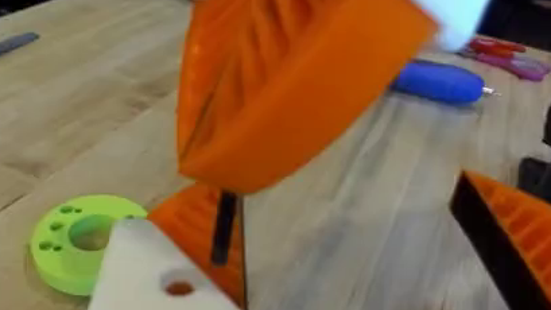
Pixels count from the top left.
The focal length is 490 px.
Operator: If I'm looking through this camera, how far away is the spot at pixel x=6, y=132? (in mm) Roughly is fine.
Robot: 462
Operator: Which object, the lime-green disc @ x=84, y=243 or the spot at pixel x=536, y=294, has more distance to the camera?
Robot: lime-green disc @ x=84, y=243
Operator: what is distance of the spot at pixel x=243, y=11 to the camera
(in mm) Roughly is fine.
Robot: 115
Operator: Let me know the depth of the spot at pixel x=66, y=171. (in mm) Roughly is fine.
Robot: 429
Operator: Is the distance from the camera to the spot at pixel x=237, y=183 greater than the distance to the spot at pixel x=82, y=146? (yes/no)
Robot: no
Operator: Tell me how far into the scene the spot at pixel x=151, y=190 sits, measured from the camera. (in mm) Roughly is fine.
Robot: 426
